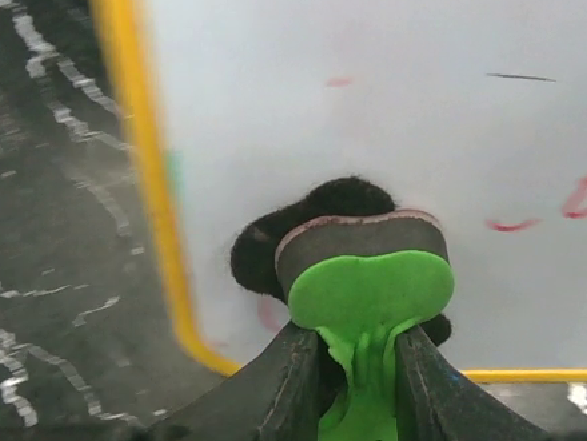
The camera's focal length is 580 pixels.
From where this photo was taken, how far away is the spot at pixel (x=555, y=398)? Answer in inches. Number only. 6.9
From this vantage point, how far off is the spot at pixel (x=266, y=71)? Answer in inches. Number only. 4.1
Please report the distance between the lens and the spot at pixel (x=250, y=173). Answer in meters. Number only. 0.118
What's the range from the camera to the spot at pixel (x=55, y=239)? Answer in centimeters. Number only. 19.1
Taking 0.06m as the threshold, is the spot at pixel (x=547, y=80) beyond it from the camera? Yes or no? Yes
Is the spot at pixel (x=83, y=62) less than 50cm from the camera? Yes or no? Yes
